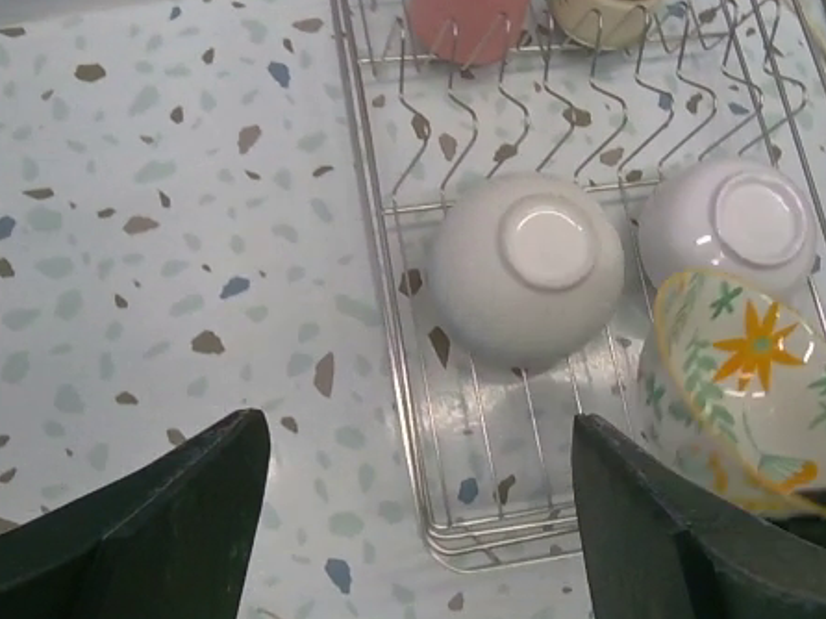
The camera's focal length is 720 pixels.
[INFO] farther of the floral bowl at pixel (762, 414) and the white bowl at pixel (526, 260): white bowl
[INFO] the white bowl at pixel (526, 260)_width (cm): 11.0
